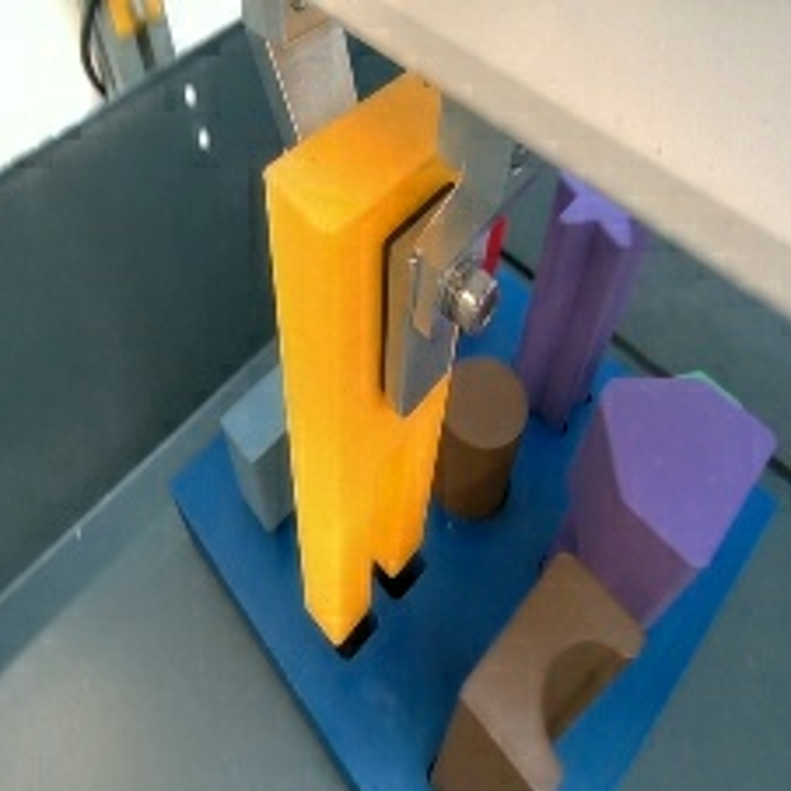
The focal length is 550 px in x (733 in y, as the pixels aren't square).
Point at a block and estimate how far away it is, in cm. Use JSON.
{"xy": [362, 470], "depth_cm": 16.8}
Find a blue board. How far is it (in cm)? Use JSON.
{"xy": [383, 715], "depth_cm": 24.3}
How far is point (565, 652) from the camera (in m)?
0.154
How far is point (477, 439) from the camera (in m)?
0.242
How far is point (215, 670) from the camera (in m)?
0.303
